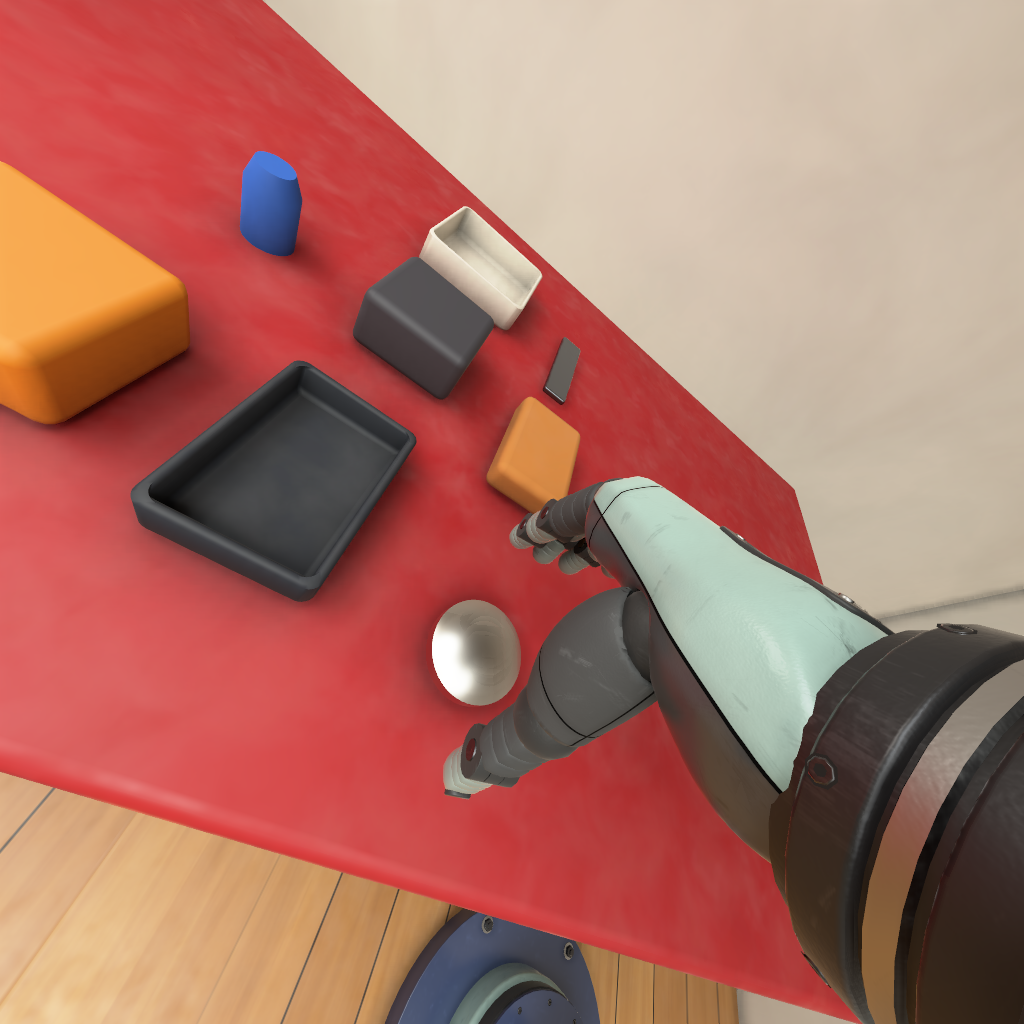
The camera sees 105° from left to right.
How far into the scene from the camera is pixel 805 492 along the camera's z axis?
3.240 feet

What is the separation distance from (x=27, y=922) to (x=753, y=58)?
1531 mm

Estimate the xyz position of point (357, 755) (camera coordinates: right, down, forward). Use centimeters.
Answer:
(-7.8, 12.3, 19.8)

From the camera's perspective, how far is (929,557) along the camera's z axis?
103.5 centimetres

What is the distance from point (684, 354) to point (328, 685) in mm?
873

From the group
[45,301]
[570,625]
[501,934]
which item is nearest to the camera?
[570,625]

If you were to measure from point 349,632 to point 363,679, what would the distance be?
0.088 ft

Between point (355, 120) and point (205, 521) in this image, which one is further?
point (355, 120)

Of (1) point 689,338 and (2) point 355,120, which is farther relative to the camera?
(1) point 689,338

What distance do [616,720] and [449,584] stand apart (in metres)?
0.184

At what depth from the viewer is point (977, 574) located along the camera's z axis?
1.035 meters

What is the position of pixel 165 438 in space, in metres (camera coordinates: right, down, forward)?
(-0.189, -0.040, 0.214)

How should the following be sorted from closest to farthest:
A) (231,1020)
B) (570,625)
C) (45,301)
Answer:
(570,625)
(45,301)
(231,1020)

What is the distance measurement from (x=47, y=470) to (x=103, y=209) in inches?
7.69

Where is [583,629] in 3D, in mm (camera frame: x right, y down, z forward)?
(18, 29, 98)

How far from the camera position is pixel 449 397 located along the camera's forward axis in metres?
0.354

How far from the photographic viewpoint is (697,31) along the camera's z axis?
520 millimetres

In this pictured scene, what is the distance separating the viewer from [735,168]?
0.603m

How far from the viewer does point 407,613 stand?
9.63 inches

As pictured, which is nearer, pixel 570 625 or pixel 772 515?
pixel 570 625

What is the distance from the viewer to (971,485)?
867 millimetres

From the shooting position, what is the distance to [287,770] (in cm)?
18.1

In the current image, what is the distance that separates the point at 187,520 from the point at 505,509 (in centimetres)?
20.8
